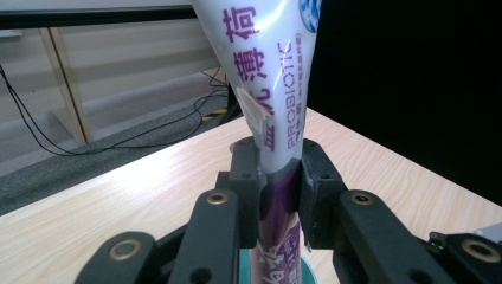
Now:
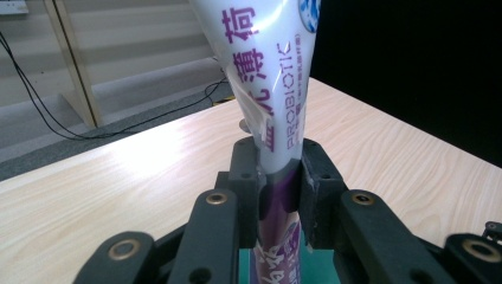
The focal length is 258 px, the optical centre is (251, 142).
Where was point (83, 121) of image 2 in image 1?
[73, 137]
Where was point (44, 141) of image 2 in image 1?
[33, 158]
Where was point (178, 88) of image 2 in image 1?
[167, 102]
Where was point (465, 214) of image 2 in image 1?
[422, 224]
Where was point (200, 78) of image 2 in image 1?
[189, 92]
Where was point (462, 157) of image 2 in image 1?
[422, 174]
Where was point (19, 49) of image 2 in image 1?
[11, 69]
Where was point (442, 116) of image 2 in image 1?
[411, 133]
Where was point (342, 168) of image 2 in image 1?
hidden
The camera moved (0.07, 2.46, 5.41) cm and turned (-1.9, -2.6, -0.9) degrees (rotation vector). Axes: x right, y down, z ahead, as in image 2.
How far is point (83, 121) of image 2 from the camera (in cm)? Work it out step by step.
Same point in image 1: (73, 137)
Lens distortion: small
Without the rotation = (73, 137) rotated by (1.9, 2.6, 0.9) degrees = (90, 126)
Shift in x = 90 - 83 = 7 px, too small to triangulate
Estimated depth ≈ 144.7 cm
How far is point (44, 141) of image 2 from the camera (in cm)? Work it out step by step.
Same point in image 1: (33, 158)
Lens distortion: small
Without the rotation = (33, 158) rotated by (1.9, 2.6, 0.9) degrees = (52, 146)
Shift in x = 52 - 44 = 8 px, too small to triangulate
Estimated depth ≈ 130.2 cm
